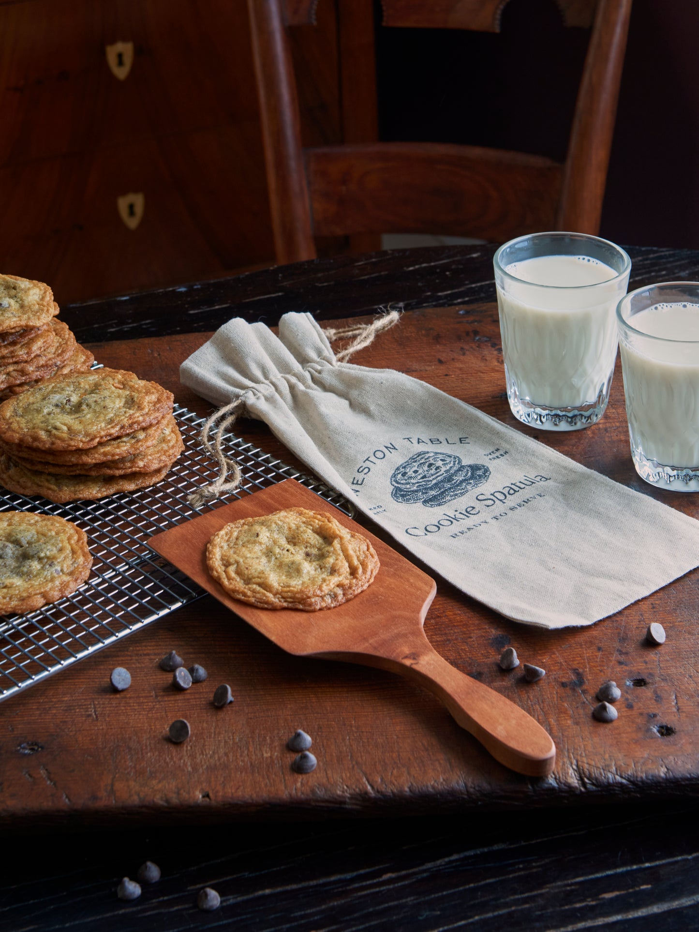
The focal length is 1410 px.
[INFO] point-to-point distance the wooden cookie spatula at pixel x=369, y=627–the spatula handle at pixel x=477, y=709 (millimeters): 80
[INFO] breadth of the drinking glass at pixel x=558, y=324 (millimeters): 74
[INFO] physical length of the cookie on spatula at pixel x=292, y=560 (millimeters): 96
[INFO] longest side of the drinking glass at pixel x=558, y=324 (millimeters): 128
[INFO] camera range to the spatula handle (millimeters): 700
